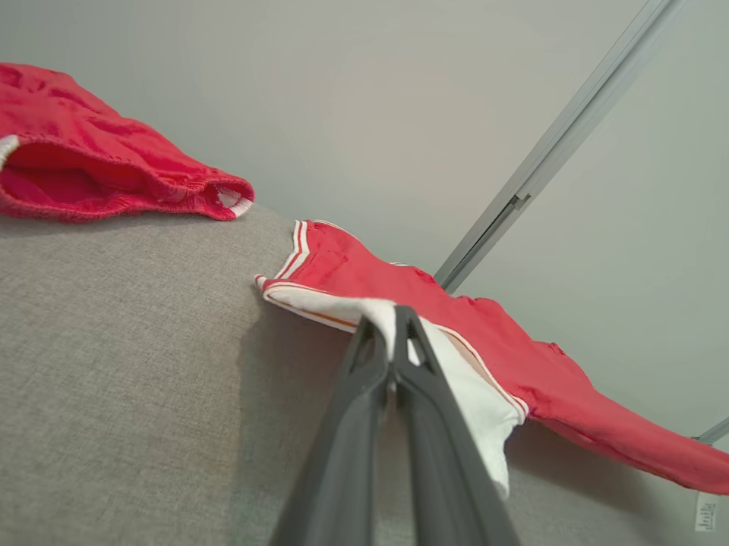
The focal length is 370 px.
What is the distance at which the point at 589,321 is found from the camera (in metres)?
0.83

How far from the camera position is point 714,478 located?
252 mm

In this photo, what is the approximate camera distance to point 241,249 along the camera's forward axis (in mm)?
313

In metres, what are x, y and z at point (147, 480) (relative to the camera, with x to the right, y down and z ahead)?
(-0.089, 0.085, 0.154)

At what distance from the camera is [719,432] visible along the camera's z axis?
38.19 inches

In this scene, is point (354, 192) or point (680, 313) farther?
point (680, 313)

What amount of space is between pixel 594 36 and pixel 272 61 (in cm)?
50.0

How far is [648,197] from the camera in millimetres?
677

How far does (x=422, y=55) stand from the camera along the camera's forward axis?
576mm

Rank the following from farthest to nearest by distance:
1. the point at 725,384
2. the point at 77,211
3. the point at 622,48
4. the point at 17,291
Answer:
the point at 725,384
the point at 622,48
the point at 77,211
the point at 17,291

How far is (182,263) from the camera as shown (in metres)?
0.26

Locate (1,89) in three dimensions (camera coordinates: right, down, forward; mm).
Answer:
(-253, -129, 273)

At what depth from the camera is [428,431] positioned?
6.6 centimetres

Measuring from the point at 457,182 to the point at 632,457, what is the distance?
1.705 feet

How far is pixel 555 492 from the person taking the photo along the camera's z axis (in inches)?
10.39

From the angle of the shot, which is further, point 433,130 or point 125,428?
point 433,130

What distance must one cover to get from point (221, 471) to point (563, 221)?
738 millimetres

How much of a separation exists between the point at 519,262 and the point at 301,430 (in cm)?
67.4

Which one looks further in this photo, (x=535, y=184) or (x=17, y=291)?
(x=535, y=184)

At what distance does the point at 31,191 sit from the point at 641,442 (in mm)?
441

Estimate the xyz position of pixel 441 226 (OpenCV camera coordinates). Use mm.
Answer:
(151, -90, 718)

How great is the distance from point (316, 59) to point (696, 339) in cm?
106.7

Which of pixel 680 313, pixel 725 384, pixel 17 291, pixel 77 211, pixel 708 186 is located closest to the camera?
pixel 17 291
